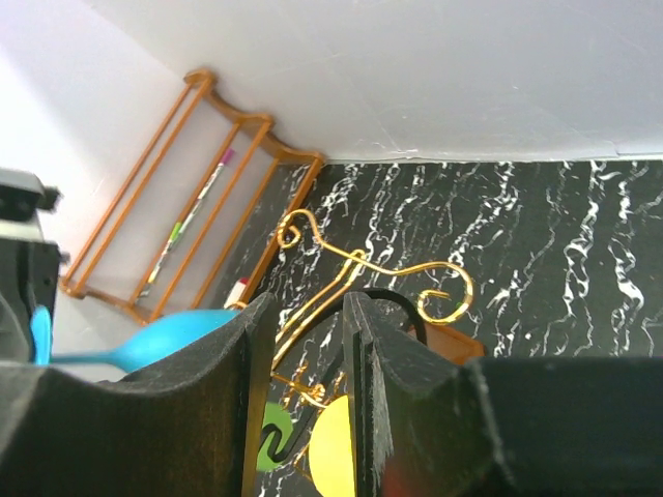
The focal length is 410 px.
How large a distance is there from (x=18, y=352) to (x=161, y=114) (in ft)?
2.240

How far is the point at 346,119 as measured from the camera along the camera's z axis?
2.506 ft

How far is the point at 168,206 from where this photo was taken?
0.899 m

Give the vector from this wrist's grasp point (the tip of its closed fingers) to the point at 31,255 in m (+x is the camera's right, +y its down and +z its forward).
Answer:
(-0.253, -0.014, 0.200)

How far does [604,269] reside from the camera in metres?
0.485

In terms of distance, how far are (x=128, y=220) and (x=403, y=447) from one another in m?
0.906

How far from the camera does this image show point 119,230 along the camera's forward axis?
841mm

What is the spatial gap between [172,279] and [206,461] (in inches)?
30.67

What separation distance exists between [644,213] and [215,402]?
0.574 metres

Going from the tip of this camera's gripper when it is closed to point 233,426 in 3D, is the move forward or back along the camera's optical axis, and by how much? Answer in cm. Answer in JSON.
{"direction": "back", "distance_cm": 6.0}

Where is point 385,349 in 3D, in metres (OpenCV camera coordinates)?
(0.012, 0.021, 0.090)

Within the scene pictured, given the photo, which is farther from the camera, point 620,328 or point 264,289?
point 264,289

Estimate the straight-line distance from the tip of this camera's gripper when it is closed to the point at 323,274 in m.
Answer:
0.625

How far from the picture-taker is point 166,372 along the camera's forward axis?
0.252 feet

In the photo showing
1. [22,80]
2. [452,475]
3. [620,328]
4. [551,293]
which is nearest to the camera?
[452,475]

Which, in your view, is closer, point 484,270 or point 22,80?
point 484,270

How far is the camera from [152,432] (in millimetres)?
52

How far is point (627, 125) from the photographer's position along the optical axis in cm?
50.2

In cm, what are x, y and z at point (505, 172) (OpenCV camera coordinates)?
(26.6, -12.3, 62.5)

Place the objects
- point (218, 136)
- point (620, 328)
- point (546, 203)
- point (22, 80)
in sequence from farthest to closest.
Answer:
point (218, 136) → point (22, 80) → point (546, 203) → point (620, 328)

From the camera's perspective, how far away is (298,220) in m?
0.887

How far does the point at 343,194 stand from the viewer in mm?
836

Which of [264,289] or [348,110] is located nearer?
[348,110]

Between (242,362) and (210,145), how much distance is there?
919 mm

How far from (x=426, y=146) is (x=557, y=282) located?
33.4 centimetres

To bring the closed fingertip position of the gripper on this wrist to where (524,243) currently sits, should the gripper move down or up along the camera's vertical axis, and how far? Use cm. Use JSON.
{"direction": "up", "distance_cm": 2.8}

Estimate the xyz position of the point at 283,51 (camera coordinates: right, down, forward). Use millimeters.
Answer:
(-80, -327, 660)
